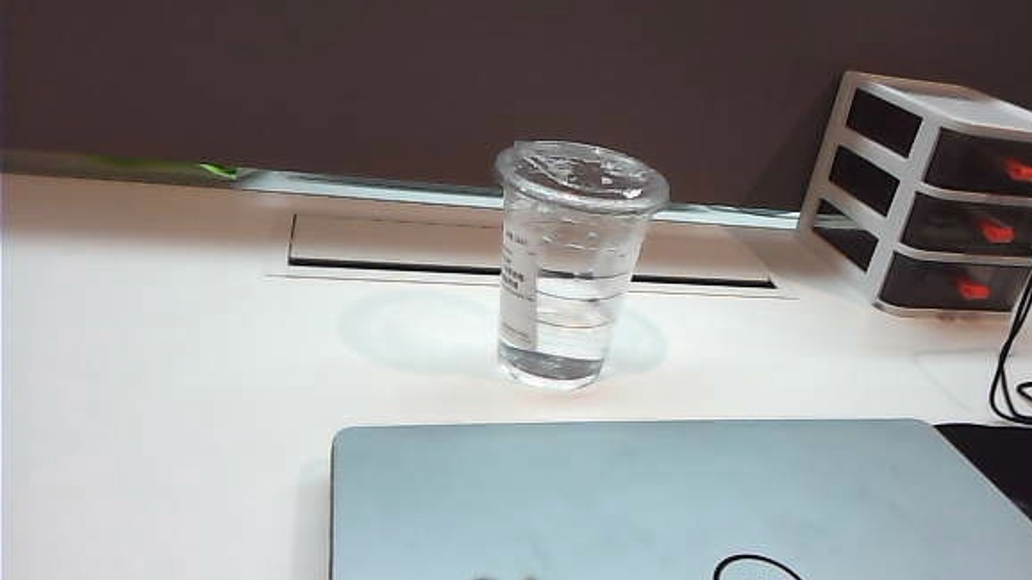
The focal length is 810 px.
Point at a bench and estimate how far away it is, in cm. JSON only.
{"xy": [159, 395], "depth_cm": 39.3}
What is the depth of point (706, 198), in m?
0.743
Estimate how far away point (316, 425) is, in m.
0.393
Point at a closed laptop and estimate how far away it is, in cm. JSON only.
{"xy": [715, 571], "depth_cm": 32.2}
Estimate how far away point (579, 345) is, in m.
0.449
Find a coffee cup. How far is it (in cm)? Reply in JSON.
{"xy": [575, 266], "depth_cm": 42.1}
